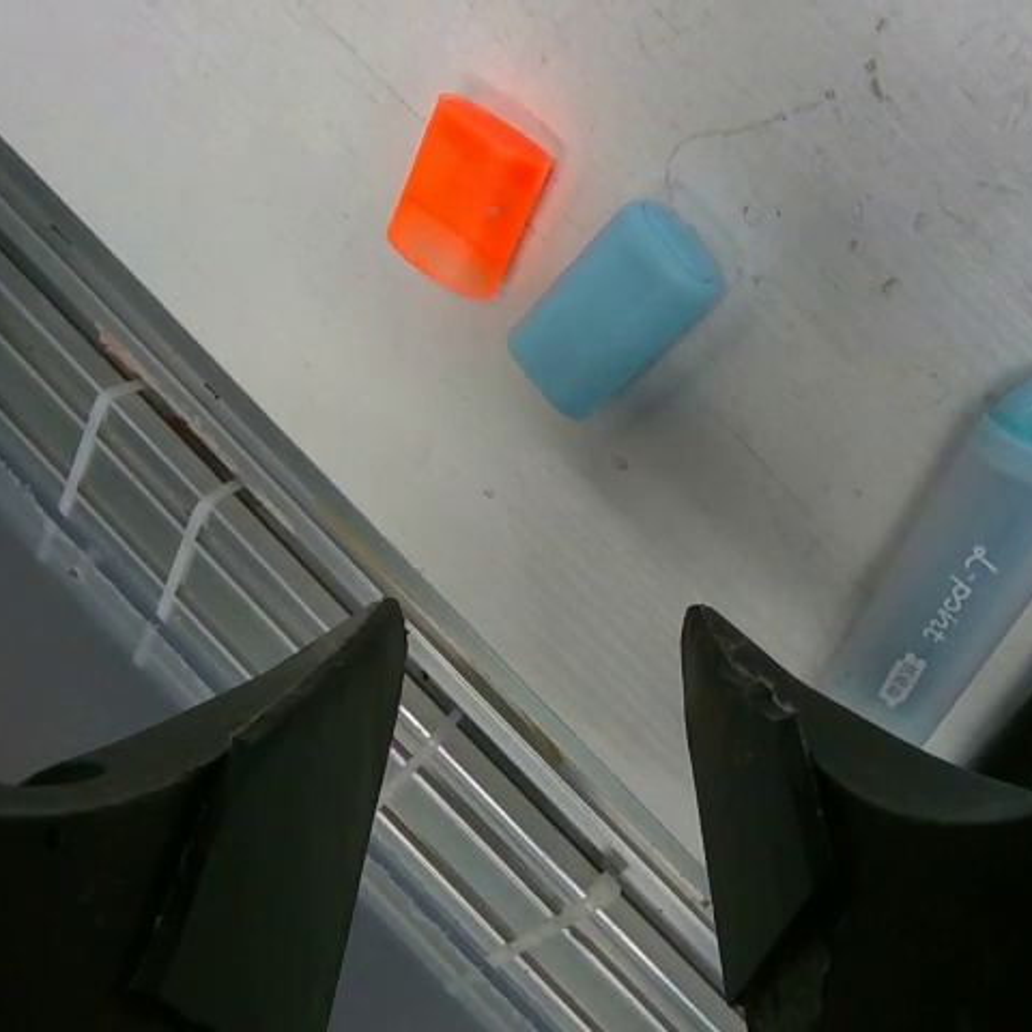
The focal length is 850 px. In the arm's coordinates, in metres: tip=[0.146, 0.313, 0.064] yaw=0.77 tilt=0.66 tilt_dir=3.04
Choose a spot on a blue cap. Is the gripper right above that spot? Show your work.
Blue cap: at (646, 280)
Where the gripper would land: (649, 526)
Offset right in the picture ≈ 0.006 m
Offset up in the picture ≈ 0.056 m
Picture right, in the arm's axes = (cos(yaw), sin(yaw)) = (cos(0.77), sin(0.77)) = (0.718, 0.696)
Picture up, in the arm's axes = (-sin(yaw), cos(yaw)) = (-0.696, 0.718)
Move = offset right × picture right + offset up × picture up = 0.006 × (0.718, 0.696) + 0.056 × (-0.696, 0.718) = (-0.035, 0.044) m
New position = tip + move = (0.146, 0.313) + (-0.035, 0.044) = (0.111, 0.357) m
Length of the move = √((-0.035)² + 0.044²) = 0.056 m
Lined up (within 0.02 m)? 0.056 ≥ 0.02, so no
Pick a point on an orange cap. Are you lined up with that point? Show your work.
Orange cap: at (478, 173)
Where the gripper would land: (649, 526)
Offset right in the picture ≈ -0.033 m
Offset up in the picture ≈ 0.074 m
Picture right, in the arm's axes = (cos(yaw), sin(yaw)) = (cos(0.77), sin(0.77)) = (0.718, 0.696)
Picture up, in the arm's axes = (-sin(yaw), cos(yaw)) = (-0.696, 0.718)
Move = offset right × picture right + offset up × picture up = -0.033 × (0.718, 0.696) + 0.074 × (-0.696, 0.718) = (-0.075, 0.030) m
New position = tip + move = (0.146, 0.313) + (-0.075, 0.030) = (0.071, 0.343) m
Length of the move = √((-0.075)² + 0.030²) = 0.081 m
Lined up (within 0.02 m)? 0.081 ≥ 0.02, so no
